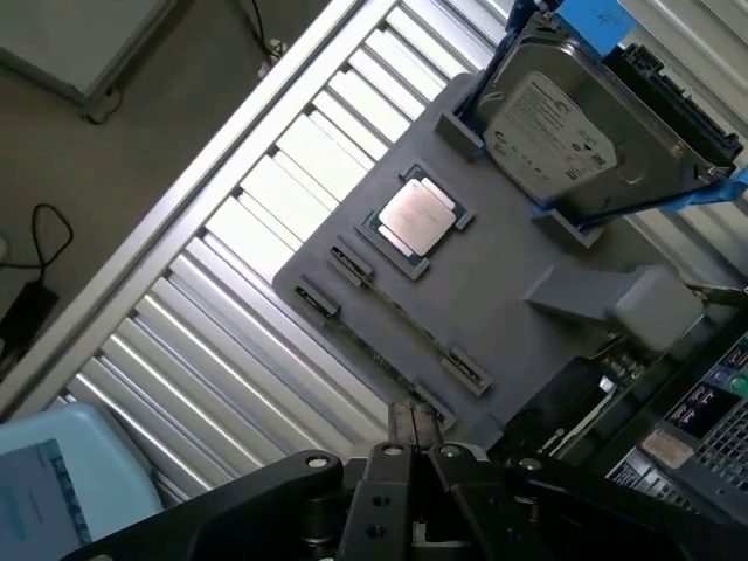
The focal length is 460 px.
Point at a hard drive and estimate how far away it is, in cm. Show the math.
Position in the image: (551, 123)
Edges: (491, 80), (690, 190)
Size in the image = √((690 - 491)² + (190 - 80)²) = 227 px
Real size ≈ 10.8 cm
Depth = focal length × real size / size in the image = 460 × 10.8 / 227 = 21.9 cm
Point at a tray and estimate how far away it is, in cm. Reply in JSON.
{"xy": [526, 270], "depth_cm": 32.7}
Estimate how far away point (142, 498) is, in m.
0.309
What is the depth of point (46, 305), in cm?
121.2
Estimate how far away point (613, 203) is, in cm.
24.7
